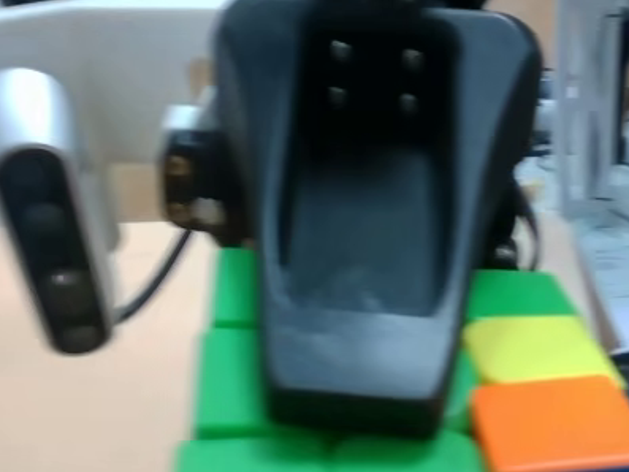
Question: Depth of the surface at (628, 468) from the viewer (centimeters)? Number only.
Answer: 10.6

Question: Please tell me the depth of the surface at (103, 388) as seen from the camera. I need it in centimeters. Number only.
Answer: 65.1

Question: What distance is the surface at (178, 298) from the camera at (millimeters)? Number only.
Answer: 725

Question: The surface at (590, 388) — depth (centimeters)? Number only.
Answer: 11.9

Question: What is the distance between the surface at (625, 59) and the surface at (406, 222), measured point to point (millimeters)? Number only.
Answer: 953

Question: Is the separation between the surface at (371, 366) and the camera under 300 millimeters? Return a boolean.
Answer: true

